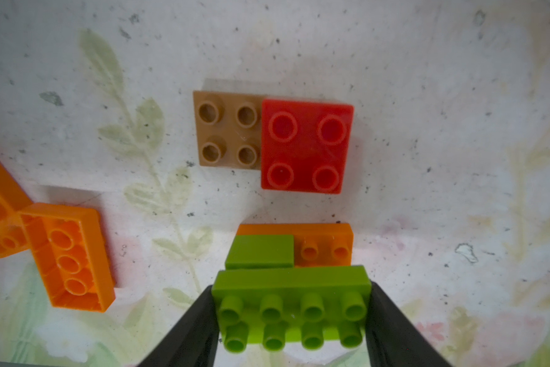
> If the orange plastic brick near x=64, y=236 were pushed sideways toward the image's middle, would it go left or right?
Right.
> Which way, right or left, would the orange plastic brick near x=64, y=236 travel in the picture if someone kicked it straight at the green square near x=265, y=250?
Right.
